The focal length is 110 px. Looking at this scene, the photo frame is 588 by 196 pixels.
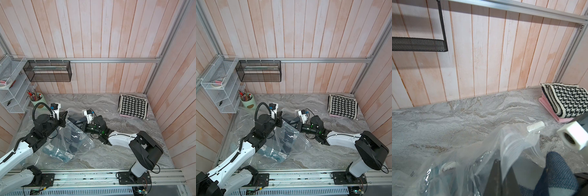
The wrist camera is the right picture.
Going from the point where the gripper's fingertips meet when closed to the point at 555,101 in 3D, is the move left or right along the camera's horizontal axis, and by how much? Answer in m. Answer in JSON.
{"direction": "right", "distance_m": 0.288}

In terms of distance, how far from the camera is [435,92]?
0.525 meters

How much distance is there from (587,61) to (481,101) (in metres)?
0.653

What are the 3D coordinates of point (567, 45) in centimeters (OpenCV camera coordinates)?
(48.6, -30.5, 64.3)

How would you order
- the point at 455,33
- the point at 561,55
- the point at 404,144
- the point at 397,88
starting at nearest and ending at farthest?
the point at 404,144, the point at 455,33, the point at 397,88, the point at 561,55

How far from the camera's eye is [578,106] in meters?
0.456

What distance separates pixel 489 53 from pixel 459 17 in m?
0.169

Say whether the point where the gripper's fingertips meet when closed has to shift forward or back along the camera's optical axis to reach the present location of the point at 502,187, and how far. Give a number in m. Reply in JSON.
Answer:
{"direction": "back", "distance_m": 0.027}

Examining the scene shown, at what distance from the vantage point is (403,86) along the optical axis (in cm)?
47.3

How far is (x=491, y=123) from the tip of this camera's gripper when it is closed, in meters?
0.362

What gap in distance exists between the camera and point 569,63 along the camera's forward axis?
68.4 cm

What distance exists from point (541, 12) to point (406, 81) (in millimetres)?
615

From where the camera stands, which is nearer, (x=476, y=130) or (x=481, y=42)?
(x=476, y=130)

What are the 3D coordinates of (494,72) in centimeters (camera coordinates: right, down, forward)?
(2.5, -12.4, 56.9)

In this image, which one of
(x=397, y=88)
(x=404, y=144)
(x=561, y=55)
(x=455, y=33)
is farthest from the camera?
(x=561, y=55)

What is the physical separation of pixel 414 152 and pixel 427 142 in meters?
0.040

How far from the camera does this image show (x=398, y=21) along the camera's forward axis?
1.214 ft

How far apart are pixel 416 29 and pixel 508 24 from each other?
335 millimetres

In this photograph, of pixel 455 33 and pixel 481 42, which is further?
pixel 481 42

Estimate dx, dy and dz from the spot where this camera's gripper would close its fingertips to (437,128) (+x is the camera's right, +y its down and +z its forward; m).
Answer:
(-0.202, 0.054, 0.333)

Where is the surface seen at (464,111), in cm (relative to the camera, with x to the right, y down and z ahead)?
(-10.9, 5.7, 49.2)

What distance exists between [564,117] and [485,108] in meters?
0.345

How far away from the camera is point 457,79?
527 mm

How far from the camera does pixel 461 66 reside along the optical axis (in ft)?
1.648

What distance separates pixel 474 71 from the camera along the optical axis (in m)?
0.533

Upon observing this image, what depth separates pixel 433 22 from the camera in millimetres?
392

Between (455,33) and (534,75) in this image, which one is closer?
(455,33)
